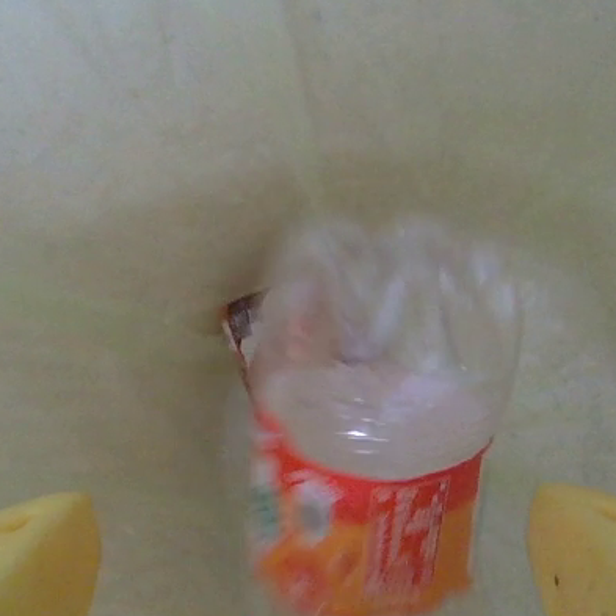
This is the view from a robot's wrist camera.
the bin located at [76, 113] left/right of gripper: Left
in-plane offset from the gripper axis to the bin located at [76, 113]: Left by 0.060 metres, up by 0.045 metres
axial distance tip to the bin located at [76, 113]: 0.092 metres
